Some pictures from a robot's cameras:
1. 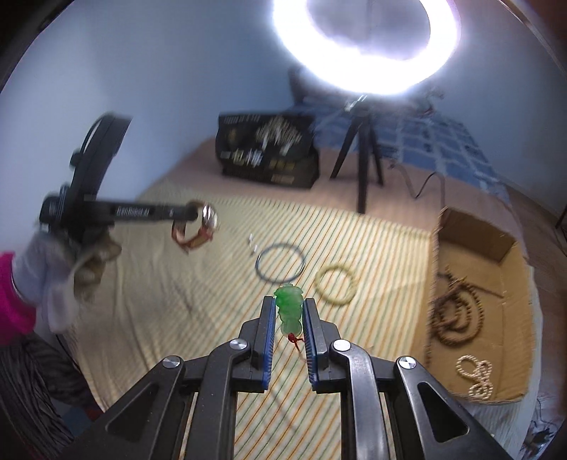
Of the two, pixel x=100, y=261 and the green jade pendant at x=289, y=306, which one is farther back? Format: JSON {"result": "pixel x=100, y=261"}
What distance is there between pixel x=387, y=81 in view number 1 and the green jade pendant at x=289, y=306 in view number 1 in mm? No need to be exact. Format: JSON {"result_mm": 329}
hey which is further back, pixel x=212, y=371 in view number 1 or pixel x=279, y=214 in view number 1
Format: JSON {"result": "pixel x=279, y=214 in view number 1"}
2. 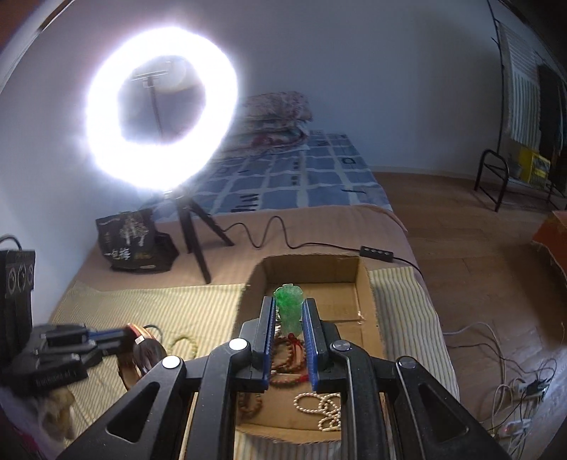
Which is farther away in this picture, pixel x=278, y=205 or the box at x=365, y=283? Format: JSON {"result": "pixel x=278, y=205"}
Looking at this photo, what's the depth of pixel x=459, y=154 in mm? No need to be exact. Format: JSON {"result_mm": 1254}
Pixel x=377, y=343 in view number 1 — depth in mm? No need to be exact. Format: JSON {"result_mm": 216}
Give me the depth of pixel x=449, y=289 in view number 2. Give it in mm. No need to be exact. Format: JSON {"result_mm": 661}
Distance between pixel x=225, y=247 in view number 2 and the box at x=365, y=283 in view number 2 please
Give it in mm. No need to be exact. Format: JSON {"result_mm": 329}
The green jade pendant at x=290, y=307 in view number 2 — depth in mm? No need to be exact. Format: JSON {"result_mm": 132}
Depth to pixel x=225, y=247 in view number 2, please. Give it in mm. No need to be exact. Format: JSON {"result_mm": 501}
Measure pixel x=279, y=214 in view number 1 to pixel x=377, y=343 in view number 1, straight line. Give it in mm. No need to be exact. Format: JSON {"result_mm": 259}
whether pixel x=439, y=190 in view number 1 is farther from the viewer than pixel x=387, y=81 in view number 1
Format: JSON {"result": true}
